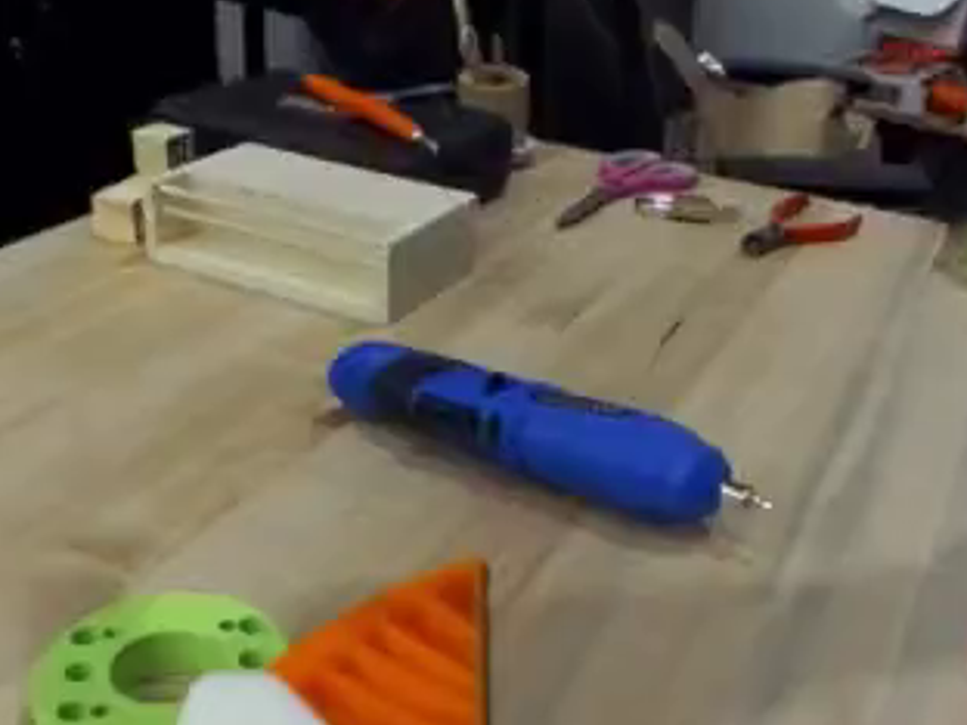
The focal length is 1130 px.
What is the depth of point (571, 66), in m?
1.573
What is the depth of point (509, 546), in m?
0.493
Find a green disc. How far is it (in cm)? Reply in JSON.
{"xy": [119, 667], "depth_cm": 39.1}
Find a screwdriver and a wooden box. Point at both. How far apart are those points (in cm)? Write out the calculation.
Screwdriver: at (593, 447), depth ≈ 50.0 cm
Wooden box: at (333, 233), depth ≈ 68.5 cm
Difference across the image ≈ 19.8 cm
Depth difference = 68.5 - 50.0 = 18.5 cm
Total distance = sqrt(difference across the image^2 + depth difference^2) = sqrt(19.8^2 + 18.5^2) = 27.1 cm
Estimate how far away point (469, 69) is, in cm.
93.8
